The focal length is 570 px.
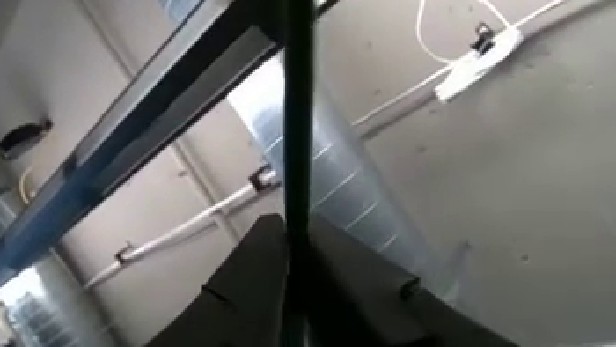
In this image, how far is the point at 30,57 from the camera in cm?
328.9

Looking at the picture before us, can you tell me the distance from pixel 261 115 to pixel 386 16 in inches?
21.94

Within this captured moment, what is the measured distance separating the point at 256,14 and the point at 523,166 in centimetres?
111.7

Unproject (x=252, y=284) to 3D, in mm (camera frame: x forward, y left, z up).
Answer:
(74, 7, -14)

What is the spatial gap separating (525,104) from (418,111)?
0.349 metres

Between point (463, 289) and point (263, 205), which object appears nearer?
point (463, 289)

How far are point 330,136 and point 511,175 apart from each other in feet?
2.058

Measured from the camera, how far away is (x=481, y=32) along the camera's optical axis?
1.823 meters

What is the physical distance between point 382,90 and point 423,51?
0.211 m

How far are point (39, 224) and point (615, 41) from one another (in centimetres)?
224.4

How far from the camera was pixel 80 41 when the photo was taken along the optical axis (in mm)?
2968

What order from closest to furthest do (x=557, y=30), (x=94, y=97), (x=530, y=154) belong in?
1. (x=557, y=30)
2. (x=530, y=154)
3. (x=94, y=97)

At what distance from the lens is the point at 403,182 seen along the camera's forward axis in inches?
86.62

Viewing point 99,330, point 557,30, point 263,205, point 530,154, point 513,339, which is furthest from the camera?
point 99,330

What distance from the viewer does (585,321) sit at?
2060 mm

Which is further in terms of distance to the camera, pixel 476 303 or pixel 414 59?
pixel 476 303

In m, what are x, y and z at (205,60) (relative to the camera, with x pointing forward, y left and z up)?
(1.379, 0.255, 0.278)

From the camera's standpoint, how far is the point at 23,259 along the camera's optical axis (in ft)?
8.981

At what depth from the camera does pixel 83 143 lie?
196.0 centimetres

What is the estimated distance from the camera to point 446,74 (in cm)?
192.8

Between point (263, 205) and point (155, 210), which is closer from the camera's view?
point (263, 205)

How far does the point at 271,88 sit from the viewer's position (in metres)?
1.739

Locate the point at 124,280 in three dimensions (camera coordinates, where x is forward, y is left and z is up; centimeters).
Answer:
(373.8, 123.6, -72.2)
